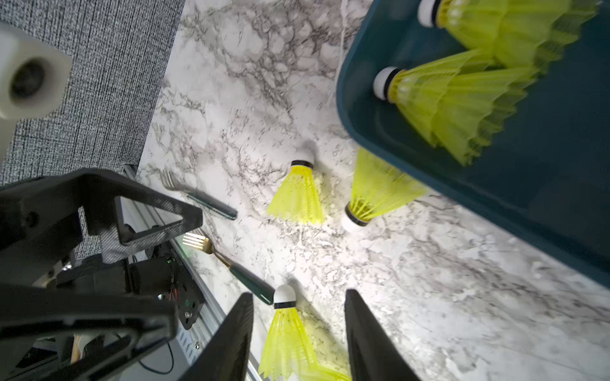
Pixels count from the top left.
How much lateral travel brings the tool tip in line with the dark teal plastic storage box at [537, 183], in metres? 0.174 right
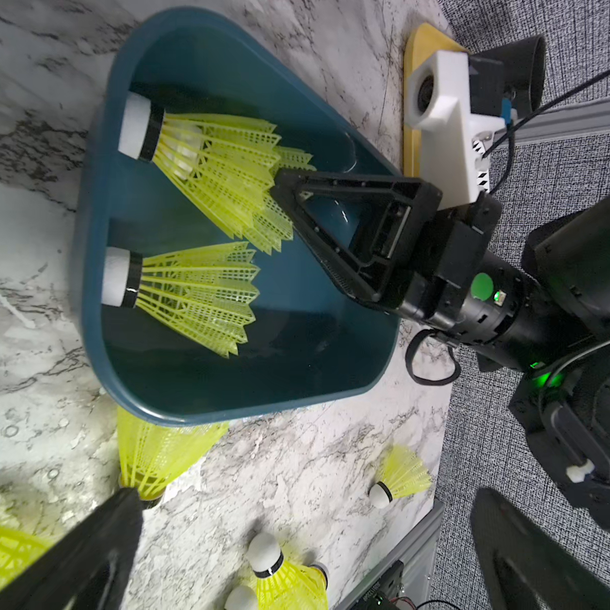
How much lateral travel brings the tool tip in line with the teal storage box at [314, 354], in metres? 0.014 right
